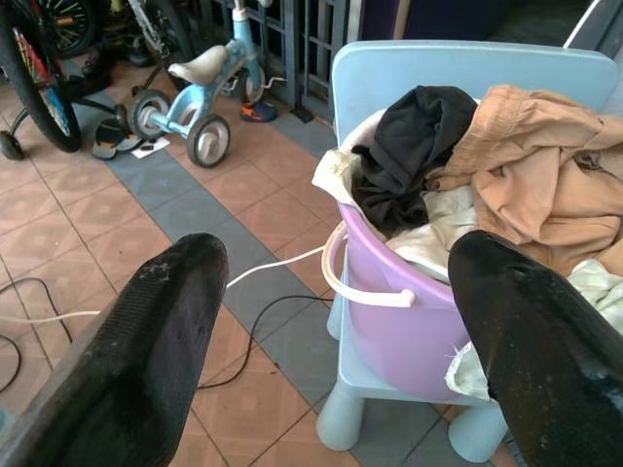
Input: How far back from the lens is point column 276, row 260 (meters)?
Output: 1.087m
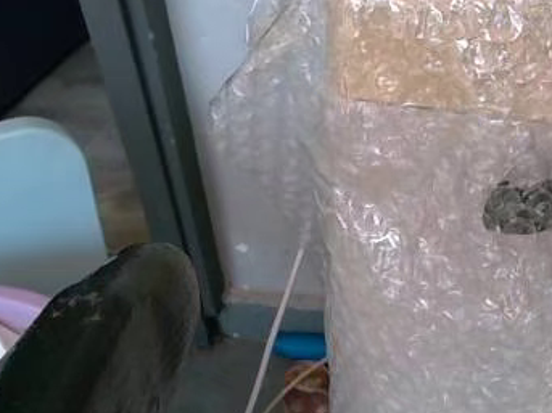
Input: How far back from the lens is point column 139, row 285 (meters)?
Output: 0.085m
